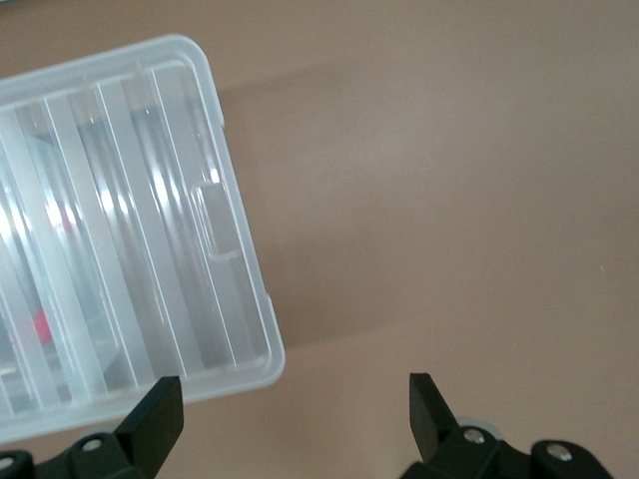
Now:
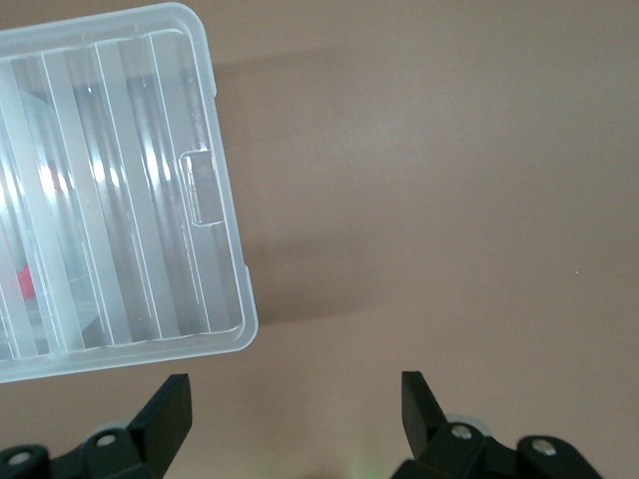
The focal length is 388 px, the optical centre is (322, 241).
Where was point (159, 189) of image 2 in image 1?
[172, 222]
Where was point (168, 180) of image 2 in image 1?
[180, 212]
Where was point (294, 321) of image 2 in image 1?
[319, 345]
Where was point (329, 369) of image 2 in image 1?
[360, 391]
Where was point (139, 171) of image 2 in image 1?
[150, 206]
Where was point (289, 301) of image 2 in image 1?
[312, 325]
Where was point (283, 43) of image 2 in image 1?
[284, 64]
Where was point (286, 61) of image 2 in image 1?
[288, 82]
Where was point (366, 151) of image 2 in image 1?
[378, 164]
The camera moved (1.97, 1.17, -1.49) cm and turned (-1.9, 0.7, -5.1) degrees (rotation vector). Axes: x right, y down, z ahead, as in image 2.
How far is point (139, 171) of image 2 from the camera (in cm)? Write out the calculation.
In image 1: (150, 206)
Lens distortion: small
Corrected for the turn = (150, 206) rotated by (1.9, -0.7, 5.1) degrees = (148, 177)
Disparity in x = 148 - 139 = 9 px, too small to triangulate
Depth ~ 58.3 cm
